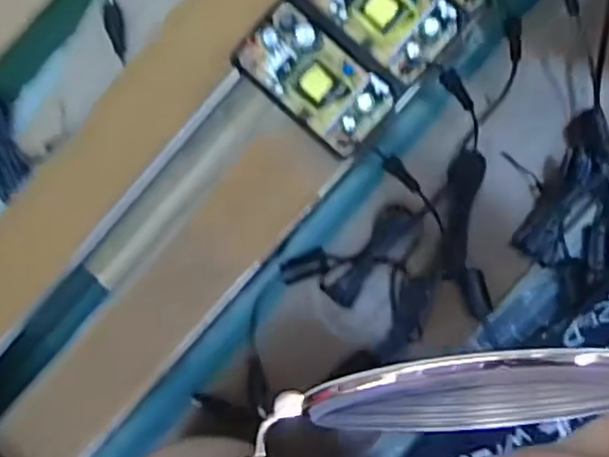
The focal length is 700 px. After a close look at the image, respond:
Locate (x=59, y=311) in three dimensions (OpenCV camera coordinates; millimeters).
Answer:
(-139, 48, 422)

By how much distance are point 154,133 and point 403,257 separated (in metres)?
0.16

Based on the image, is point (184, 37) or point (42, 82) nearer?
point (184, 37)

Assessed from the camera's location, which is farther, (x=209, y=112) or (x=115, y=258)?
(x=115, y=258)

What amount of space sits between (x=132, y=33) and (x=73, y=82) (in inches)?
1.78

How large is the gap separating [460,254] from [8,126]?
0.916 feet

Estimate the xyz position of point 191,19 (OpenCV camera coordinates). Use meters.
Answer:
(-0.062, -0.117, 0.401)

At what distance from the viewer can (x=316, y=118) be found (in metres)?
0.36

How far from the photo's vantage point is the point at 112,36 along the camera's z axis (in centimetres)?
42.3

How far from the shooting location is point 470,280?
1.304ft

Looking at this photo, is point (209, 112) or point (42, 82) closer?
point (209, 112)

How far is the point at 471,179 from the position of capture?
0.39 m

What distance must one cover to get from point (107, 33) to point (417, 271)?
0.23 meters

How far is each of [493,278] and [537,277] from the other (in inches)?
1.71

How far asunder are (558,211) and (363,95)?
0.416 ft

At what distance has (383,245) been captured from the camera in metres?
0.41

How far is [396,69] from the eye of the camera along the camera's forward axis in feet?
1.17

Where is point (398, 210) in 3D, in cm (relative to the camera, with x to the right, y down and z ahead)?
(5.6, -1.1, 40.4)

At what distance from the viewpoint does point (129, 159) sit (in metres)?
0.42

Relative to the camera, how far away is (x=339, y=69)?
36.0cm

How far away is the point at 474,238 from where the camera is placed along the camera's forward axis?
429mm
